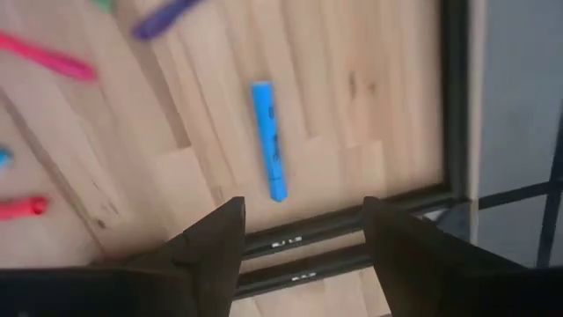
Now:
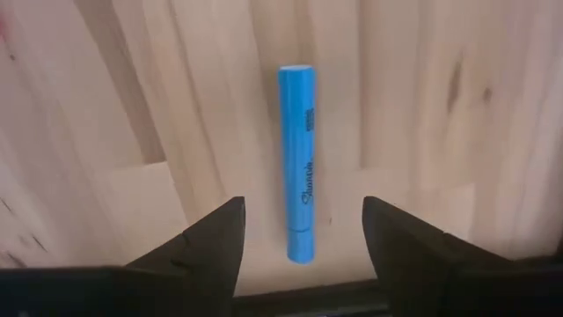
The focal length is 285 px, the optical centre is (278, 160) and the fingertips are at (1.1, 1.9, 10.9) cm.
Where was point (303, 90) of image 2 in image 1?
[266, 98]
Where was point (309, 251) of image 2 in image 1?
[283, 192]
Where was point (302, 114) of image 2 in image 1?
[267, 110]
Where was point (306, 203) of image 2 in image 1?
[276, 161]
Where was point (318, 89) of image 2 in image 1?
[275, 94]
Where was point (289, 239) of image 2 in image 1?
[270, 185]
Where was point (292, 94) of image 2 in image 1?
[260, 101]
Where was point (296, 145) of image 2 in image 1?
[266, 129]
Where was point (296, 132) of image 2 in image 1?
[265, 122]
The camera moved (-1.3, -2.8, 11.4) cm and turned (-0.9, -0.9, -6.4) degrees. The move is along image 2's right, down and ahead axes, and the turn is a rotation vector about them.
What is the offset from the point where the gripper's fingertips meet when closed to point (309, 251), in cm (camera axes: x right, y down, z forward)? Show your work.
Match in image 1: (283, 192)
Lens distortion: small
Corrected for the turn = (283, 192) rotated by (0.9, 0.9, 6.4) degrees = (284, 188)
Parallax in y = 188 - 251 = -63 px
Pixels from centre = 188 - 160 = 28 px
Depth = (focal length * move down - pixels from centre * move ahead) / parallax = (285 * (-2.8) - 28 * 11.4) / (-63) = (-798 - 319.2) / (-63) = -1117.2 / (-63) = 17.7 cm
Right of the camera = (x - centre x) * depth / focal length = (309 - 278) * 17.7 / 285 = 1.9 cm
Down from the camera = (y - centre y) * depth / focal length = (251 - 160) * 17.7 / 285 = 5.7 cm
Offset = (right, down, depth) - fingertips = (1.9, 5.7, 17.7) - (1.1, 1.9, 10.9) = (0.8, 3.8, 6.8) cm
If I closed now, would that point be between the fingertips? no
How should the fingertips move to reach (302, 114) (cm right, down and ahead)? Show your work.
Match in image 1: (267, 110)
Lens distortion: small
Corrected for the turn = (267, 110) rotated by (0.9, 0.9, 6.4) degrees = (277, 105)
Parallax in x = 277 - 302 = -25 px
Pixels from centre = 277 - 278 = -1 px
Depth = (focal length * move right - pixels from centre * move ahead) / parallax = (285 * (-1.3) - (-1) * 11.4) / (-25) = (-370.5 - (-11.4)) / (-25) = -359.1 / (-25) = 14.4 cm
Right of the camera = (x - centre x) * depth / focal length = (302 - 278) * 14.4 / 285 = 1.2 cm
Down from the camera = (y - centre y) * depth / focal length = (114 - 160) * 14.4 / 285 = -2.3 cm
Offset = (right, down, depth) - fingertips = (1.2, -2.3, 14.4) - (1.1, 1.9, 10.9) = (0.1, -4.2, 3.5) cm
If I closed now, would that point be between the fingertips? no
